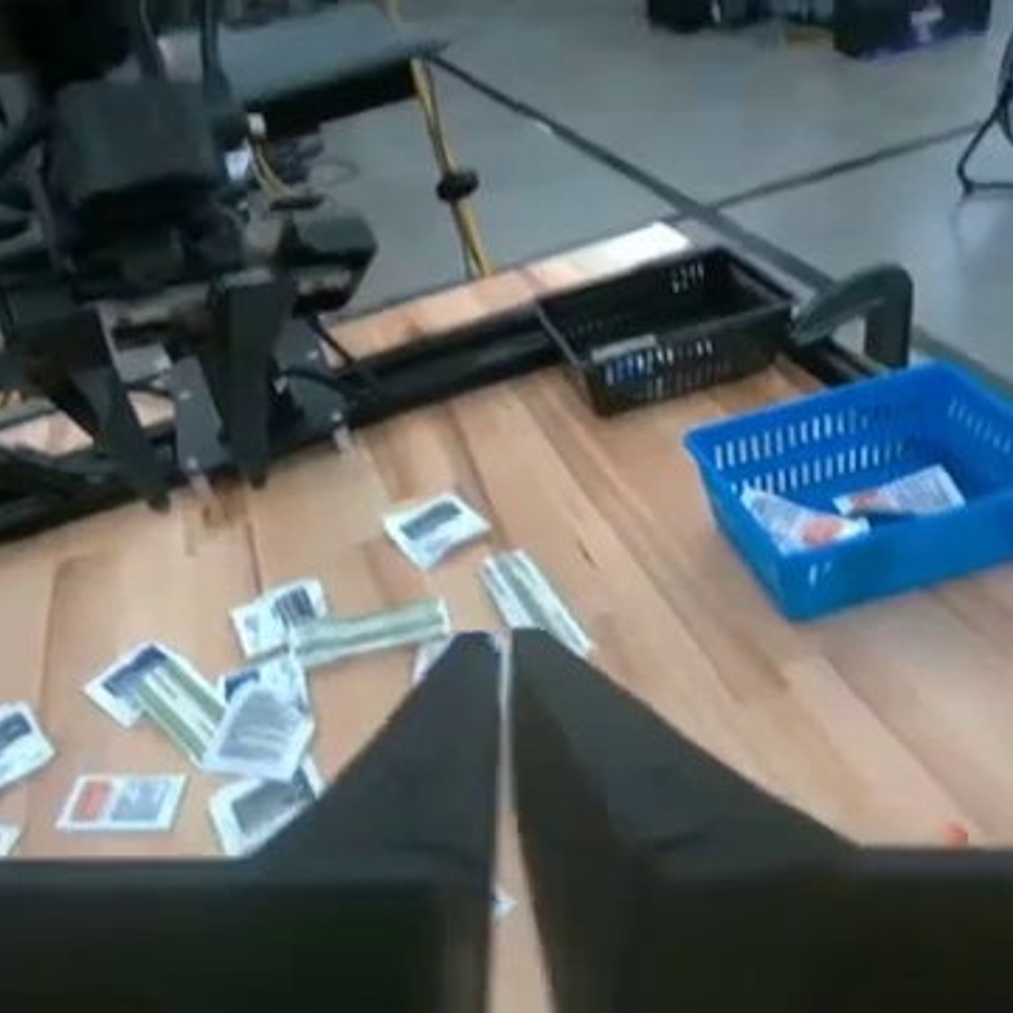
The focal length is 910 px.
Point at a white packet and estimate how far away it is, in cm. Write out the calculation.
Pixel: (929, 479)
Edges: (859, 514), (955, 482)
Apparent size = sqrt((955 - 859)^2 + (514 - 482)^2) = 101 px
Real size ≈ 5.5 cm
Depth = focal length * real size / apparent size = 910 * 5.5 / 101 = 49.6 cm
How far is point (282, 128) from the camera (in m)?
1.05
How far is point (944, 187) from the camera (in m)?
2.67
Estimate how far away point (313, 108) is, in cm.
105.1
